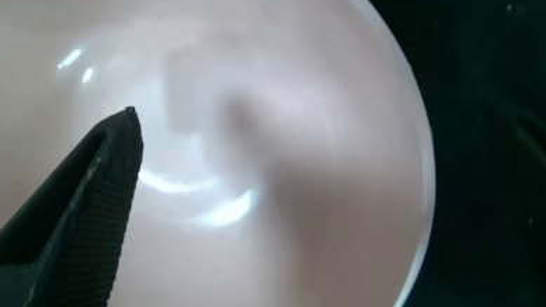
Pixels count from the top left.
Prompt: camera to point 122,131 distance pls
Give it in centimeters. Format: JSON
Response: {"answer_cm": 10.4}

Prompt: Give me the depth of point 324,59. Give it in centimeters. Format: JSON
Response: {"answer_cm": 13.0}

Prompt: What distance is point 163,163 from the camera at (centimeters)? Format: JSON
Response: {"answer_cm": 17.6}

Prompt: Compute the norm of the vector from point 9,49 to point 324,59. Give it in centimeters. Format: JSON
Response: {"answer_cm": 9.5}

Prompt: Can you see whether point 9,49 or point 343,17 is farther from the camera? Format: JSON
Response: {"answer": "point 9,49"}

